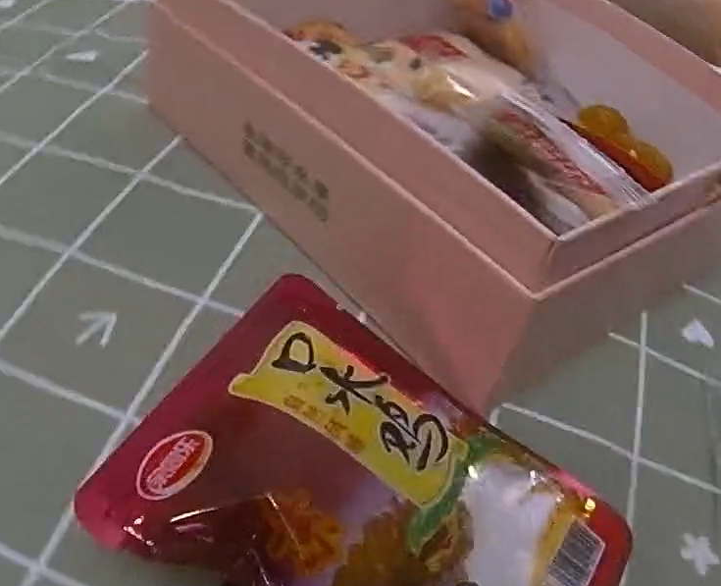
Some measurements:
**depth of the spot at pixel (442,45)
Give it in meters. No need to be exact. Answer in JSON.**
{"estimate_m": 0.36}

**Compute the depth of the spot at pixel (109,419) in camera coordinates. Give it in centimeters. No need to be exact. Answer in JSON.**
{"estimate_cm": 19}

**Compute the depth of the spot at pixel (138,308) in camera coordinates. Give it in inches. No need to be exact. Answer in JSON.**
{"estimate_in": 9}

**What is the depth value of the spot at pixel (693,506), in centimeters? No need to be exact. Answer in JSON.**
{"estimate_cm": 21}

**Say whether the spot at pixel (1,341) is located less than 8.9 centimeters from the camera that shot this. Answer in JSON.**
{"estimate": false}

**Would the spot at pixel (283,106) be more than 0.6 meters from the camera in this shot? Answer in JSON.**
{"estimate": false}

